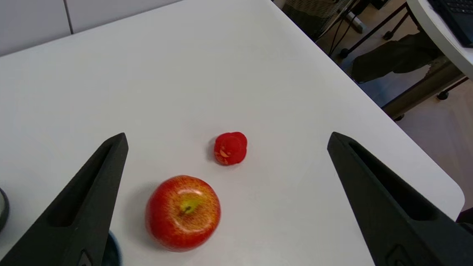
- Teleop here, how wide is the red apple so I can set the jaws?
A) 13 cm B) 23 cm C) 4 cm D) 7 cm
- D) 7 cm
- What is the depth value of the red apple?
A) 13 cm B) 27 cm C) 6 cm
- B) 27 cm
